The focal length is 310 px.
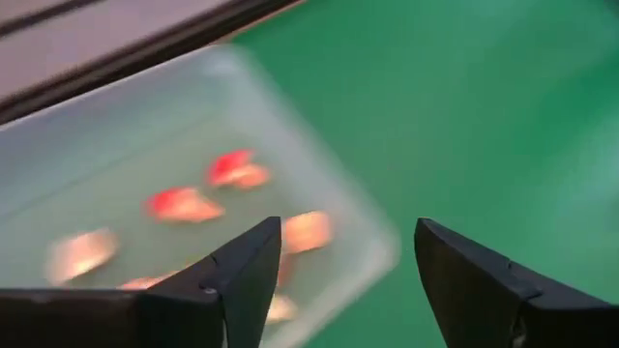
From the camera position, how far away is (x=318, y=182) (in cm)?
26.0

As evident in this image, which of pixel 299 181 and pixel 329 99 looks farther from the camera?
pixel 329 99

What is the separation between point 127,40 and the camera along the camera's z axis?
0.273 meters

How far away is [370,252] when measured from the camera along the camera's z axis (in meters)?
0.245

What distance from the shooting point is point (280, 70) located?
303mm

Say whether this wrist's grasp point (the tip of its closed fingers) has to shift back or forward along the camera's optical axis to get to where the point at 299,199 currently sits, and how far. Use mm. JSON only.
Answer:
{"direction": "forward", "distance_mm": 141}

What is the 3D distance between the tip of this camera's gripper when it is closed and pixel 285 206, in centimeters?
14.0

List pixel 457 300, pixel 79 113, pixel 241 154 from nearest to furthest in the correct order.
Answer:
1. pixel 457 300
2. pixel 79 113
3. pixel 241 154

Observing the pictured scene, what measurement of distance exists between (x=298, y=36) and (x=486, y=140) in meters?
0.219

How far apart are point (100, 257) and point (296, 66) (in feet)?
0.753

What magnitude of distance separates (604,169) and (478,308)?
377mm

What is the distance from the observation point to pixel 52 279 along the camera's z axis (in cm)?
19.5

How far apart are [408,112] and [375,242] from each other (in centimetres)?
13.8

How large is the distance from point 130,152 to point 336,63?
0.680 ft

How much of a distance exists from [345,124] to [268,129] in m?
0.072

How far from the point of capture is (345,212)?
254 mm

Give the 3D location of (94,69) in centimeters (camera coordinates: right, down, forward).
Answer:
(-18.1, -9.0, 25.7)

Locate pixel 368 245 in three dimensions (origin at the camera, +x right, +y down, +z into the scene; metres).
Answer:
(0.045, 0.053, 0.247)

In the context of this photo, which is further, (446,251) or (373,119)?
(373,119)

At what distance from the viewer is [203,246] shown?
0.223 m

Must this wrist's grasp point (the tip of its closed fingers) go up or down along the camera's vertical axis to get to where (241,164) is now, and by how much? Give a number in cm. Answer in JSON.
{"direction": "up", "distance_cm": 3.0}

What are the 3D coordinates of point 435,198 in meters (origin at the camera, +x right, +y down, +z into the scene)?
(0.109, 0.018, 0.275)

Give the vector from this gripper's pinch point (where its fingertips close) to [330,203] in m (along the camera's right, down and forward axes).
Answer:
(0.005, 0.002, 0.146)

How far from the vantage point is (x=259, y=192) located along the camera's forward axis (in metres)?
0.247

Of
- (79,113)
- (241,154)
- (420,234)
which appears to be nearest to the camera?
(420,234)

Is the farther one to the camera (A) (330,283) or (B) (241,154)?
(B) (241,154)

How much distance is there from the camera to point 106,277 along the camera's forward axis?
0.203 meters
